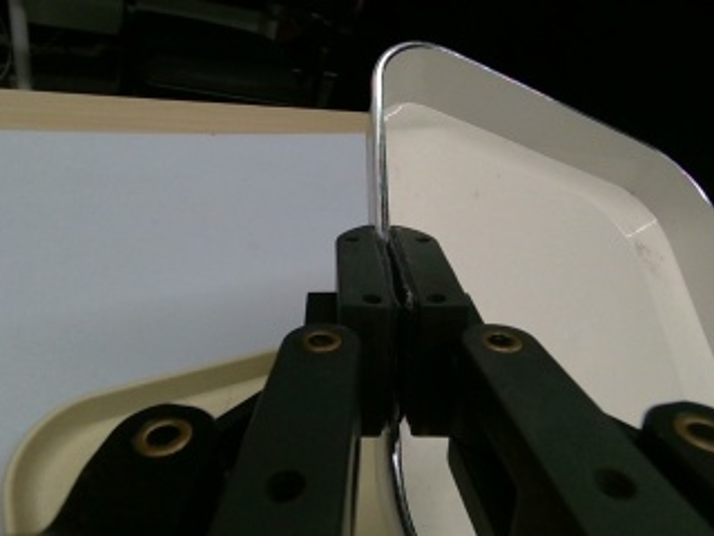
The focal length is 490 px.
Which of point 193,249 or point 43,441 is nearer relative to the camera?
point 43,441

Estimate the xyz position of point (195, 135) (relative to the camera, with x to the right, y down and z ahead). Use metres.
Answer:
(-0.132, -0.109, 0.393)

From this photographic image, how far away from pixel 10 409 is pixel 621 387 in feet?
0.793

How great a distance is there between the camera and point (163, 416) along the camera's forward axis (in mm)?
63

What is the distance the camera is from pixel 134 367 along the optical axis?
0.221 meters

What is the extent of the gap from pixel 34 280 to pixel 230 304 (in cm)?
9.7

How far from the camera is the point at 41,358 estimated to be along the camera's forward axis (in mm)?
209

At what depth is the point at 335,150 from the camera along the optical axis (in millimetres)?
461

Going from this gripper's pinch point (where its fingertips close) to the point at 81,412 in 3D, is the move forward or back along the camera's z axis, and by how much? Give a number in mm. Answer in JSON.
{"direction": "forward", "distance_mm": 77}

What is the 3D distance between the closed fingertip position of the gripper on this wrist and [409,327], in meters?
0.029

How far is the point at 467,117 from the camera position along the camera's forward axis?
0.206m

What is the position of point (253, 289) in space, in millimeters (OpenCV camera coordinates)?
(-61, 12, 285)

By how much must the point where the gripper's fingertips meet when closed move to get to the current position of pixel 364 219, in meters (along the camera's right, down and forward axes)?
(-0.002, -0.040, 0.274)

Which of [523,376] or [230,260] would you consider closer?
[523,376]

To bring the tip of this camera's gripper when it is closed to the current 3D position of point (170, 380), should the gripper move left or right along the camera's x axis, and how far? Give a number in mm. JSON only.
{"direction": "left", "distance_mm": 90}

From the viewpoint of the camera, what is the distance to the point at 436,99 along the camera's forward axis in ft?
0.657

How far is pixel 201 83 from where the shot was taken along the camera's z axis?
1014mm

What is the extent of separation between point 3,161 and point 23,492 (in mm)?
217

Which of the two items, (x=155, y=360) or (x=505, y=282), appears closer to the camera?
(x=505, y=282)

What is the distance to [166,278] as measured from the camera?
0.881ft

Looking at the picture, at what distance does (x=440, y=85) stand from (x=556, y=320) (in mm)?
103

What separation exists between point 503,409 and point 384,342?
0.083 ft

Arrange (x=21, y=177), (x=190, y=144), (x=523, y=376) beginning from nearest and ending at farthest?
1. (x=523, y=376)
2. (x=21, y=177)
3. (x=190, y=144)

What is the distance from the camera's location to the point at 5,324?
215 millimetres

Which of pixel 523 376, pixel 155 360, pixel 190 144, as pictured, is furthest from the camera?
pixel 190 144

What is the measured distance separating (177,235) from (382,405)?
0.810 ft

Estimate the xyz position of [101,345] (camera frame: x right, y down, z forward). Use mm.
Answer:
(-119, 36, 224)
